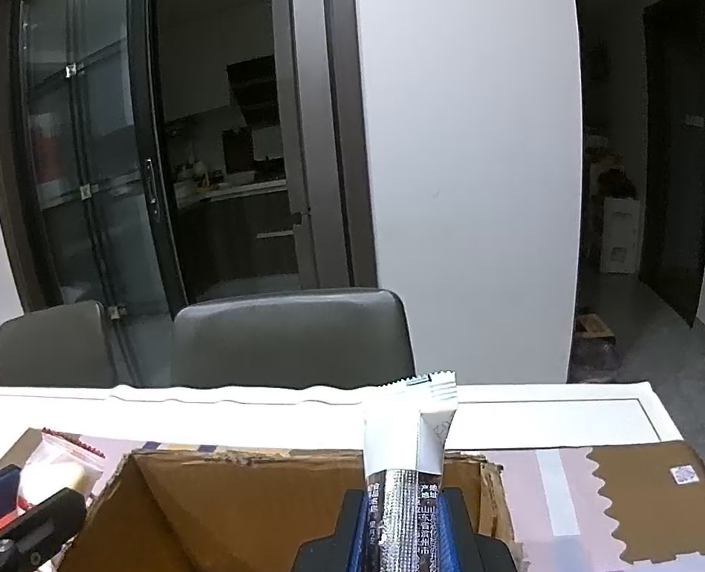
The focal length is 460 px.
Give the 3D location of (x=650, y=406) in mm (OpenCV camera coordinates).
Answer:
(377, 138, 478)

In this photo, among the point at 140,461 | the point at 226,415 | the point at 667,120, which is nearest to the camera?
the point at 140,461

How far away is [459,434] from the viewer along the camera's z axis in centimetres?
48.5

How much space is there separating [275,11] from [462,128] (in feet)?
2.679

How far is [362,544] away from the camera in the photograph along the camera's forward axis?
0.288 feet

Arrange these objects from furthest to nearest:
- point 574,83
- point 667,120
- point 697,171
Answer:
point 667,120
point 697,171
point 574,83

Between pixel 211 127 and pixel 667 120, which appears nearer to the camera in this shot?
pixel 667 120

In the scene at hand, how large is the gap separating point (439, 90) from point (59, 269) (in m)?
1.667

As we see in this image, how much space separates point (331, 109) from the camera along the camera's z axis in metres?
1.314

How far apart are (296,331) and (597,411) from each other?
0.424 meters

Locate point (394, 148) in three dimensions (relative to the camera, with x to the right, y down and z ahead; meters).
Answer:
(0.107, -0.384, 1.232)

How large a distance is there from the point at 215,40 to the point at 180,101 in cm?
57.5

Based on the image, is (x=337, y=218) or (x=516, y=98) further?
(x=337, y=218)

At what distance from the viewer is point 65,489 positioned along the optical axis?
0.139 m

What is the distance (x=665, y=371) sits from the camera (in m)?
1.798

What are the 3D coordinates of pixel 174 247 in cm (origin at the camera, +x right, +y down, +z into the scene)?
(-63.7, -15.9, 156.3)

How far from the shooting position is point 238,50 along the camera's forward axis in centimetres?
317.9

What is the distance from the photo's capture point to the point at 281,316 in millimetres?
665

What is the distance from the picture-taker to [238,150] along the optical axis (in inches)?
144.90

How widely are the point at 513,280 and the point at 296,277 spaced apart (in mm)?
2255

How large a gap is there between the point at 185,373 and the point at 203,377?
0.035 metres

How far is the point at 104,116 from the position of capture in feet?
4.805
